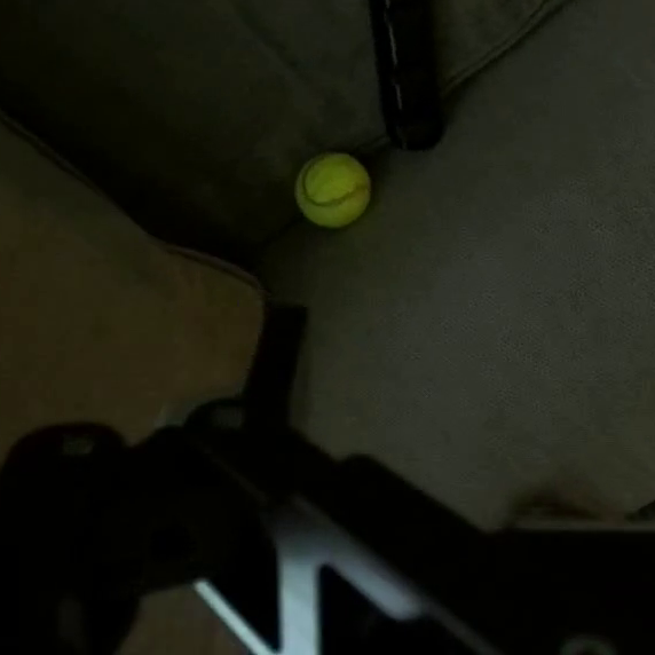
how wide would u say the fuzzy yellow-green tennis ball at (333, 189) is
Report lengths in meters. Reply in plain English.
Side to side, the width of the fuzzy yellow-green tennis ball at (333, 189) is about 0.063 m.

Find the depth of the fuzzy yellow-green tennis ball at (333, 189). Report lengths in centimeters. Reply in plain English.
The fuzzy yellow-green tennis ball at (333, 189) has a depth from the camera of 68.1 cm.

